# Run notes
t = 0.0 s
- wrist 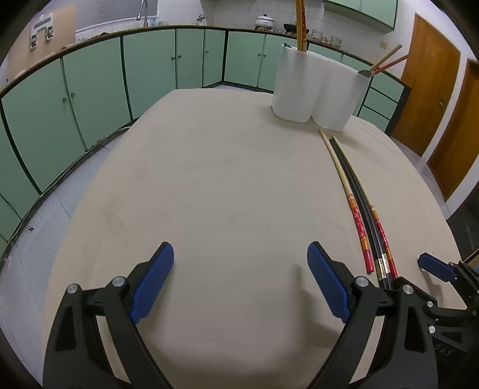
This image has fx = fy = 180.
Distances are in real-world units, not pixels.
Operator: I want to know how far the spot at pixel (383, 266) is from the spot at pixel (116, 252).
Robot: 230 millimeters
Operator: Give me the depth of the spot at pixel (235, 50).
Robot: 1698 millimeters
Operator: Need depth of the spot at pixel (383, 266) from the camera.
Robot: 122 millimeters
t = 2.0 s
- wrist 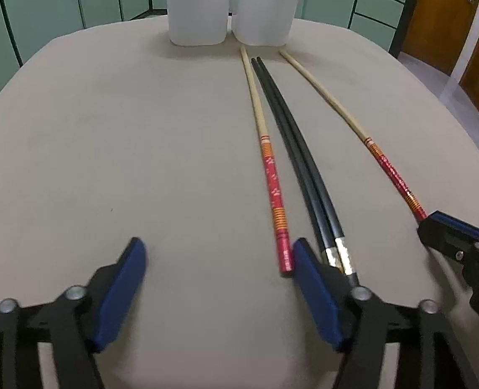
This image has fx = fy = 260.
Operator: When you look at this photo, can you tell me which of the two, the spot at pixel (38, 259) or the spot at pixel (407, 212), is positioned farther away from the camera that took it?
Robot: the spot at pixel (407, 212)
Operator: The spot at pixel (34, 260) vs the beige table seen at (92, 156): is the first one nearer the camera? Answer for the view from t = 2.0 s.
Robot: yes
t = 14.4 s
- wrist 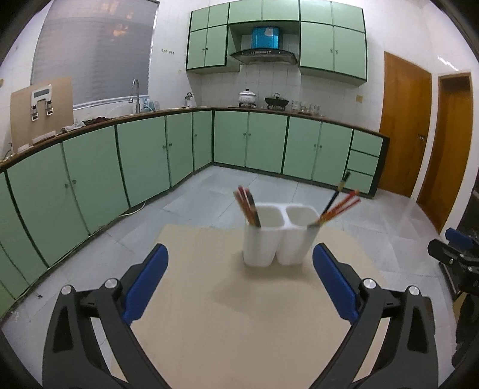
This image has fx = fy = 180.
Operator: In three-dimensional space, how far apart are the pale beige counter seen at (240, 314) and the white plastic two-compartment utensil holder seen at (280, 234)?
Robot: 169 millimeters
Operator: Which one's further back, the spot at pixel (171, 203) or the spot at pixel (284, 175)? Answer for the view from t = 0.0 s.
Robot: the spot at pixel (284, 175)
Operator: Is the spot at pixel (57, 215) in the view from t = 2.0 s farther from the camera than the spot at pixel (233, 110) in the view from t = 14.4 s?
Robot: no
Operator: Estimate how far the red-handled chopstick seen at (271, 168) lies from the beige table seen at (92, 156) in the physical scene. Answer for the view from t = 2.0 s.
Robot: 115 millimeters
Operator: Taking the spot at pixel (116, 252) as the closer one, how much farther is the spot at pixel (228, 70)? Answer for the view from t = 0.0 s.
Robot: 1833 millimeters
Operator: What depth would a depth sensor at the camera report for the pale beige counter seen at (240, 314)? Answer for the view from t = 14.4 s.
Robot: 282 millimeters
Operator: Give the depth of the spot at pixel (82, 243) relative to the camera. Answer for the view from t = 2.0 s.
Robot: 115 millimeters
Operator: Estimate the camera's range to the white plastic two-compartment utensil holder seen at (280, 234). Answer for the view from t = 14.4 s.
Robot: 330 millimeters
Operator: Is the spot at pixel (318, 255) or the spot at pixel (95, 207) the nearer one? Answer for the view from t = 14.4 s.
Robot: the spot at pixel (318, 255)
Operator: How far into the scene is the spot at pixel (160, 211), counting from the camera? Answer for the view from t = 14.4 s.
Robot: 1456 millimeters
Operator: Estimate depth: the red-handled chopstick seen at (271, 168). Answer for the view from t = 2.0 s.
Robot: 149 millimeters
